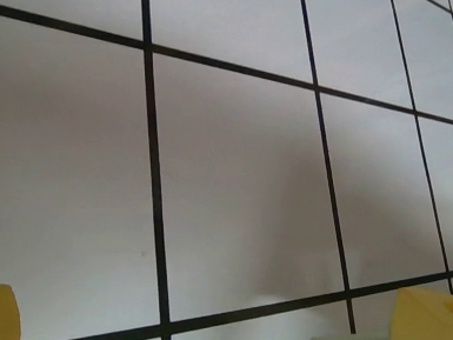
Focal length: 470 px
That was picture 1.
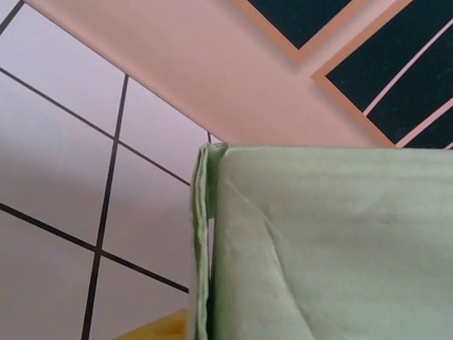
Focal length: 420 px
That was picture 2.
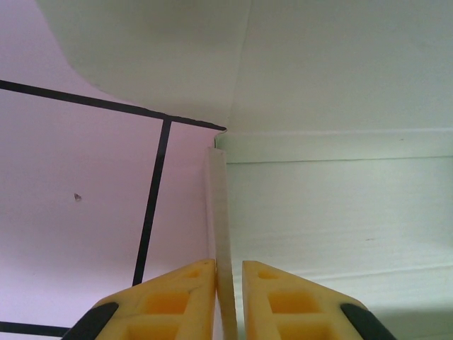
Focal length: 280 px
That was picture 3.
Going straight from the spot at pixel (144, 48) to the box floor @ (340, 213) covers 0.125 m.
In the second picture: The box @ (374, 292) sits 0.057 m from the camera.
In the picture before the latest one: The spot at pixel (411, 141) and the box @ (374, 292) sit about 0.493 m from each other.
